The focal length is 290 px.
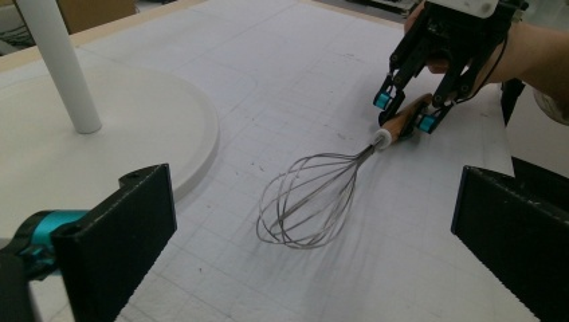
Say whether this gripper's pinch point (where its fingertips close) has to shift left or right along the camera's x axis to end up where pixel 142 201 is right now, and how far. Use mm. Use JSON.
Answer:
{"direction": "left", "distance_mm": 47}

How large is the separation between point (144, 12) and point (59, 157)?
1.161 feet

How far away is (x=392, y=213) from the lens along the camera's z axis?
0.742 ft

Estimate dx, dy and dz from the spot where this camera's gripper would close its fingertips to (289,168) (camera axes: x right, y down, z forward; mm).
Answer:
(-6, -1, 135)

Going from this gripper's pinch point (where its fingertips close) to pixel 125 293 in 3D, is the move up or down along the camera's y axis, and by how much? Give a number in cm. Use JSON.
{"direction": "down", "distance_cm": 2.4}

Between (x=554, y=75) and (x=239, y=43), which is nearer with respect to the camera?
(x=554, y=75)

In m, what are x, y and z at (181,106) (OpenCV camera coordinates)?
(-0.097, -0.052, 0.275)

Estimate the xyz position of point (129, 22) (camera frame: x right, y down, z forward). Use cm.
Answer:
(-23.0, -20.6, 42.8)

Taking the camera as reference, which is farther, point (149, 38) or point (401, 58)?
point (149, 38)

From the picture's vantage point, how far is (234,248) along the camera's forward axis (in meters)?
0.19

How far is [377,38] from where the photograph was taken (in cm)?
51.2

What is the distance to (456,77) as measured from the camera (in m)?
0.26

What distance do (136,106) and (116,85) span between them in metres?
0.05

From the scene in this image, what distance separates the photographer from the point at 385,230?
0.702 feet

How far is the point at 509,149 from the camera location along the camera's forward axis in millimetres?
311

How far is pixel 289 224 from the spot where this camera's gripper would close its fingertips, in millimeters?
100

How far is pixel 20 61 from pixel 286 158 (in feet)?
1.03

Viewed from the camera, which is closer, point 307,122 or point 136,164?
point 136,164

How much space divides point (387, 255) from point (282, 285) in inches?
2.99

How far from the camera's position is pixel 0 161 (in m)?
0.20

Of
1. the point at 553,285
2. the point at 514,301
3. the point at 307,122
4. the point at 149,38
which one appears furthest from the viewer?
the point at 149,38

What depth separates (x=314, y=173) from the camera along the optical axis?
24.7 centimetres

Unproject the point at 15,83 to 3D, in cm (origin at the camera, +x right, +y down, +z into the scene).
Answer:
(-24.8, -7.1, 26.6)

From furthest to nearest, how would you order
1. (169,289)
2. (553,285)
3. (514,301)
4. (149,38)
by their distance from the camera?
(149,38)
(514,301)
(169,289)
(553,285)

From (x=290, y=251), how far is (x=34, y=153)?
7.77 inches

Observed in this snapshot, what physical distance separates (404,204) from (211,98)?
21.6cm

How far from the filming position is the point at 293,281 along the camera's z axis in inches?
6.98
